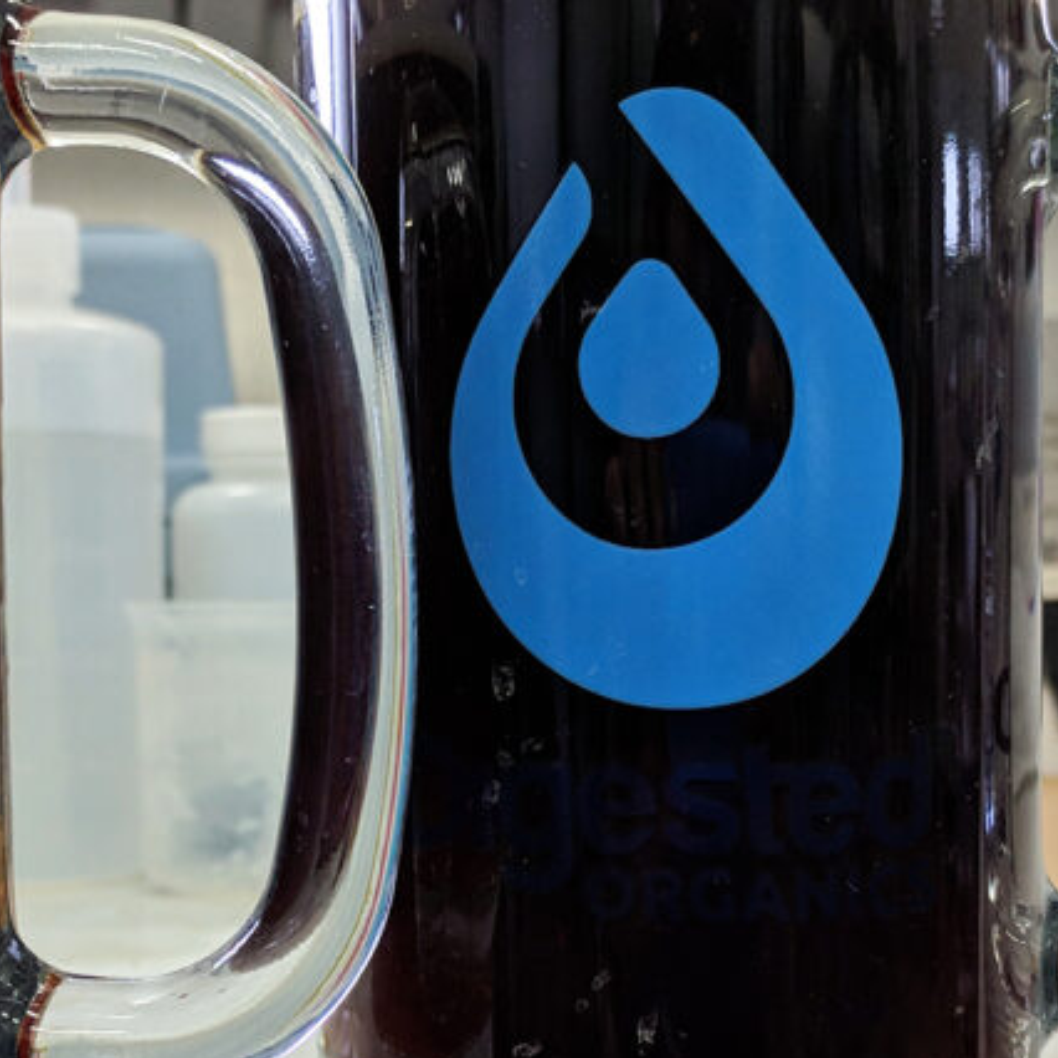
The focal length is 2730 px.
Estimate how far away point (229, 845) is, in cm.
63.6
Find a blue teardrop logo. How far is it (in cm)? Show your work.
Pixel: (659, 393)
Endpoints: (671, 704), (706, 95)
Span in pixels = √((706 − 671)² + (704 − 95)²) = 610 px
Actual span ≈ 6.4 cm
Distance from the camera = focal length × actual span ÷ span in pixels = 2730 × 6.4 ÷ 610 = 28.6 cm
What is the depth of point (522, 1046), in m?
0.297
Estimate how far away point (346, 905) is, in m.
0.282
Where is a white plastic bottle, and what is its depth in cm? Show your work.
Pixel: (75, 557)
Endpoints: (63, 212), (80, 880)
Span in pixels = √((80 − 63)² + (880 − 212)²) = 668 px
Actual span ≈ 15.0 cm
Distance from the camera = focal length × actual span ÷ span in pixels = 2730 × 15.0 ÷ 668 = 61.3 cm
